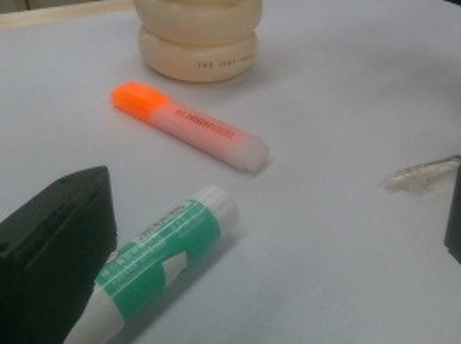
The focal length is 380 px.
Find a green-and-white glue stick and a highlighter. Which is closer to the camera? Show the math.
Green-and-white glue stick: at (155, 258), depth ≈ 15.4 cm
Highlighter: at (209, 134), depth ≈ 23.8 cm
Comparison: 15.4 < 23.8
Closer to the camera: green-and-white glue stick
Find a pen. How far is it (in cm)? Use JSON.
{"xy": [416, 178], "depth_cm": 23.8}
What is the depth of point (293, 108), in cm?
29.5
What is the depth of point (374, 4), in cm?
52.3
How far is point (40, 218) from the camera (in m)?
0.068
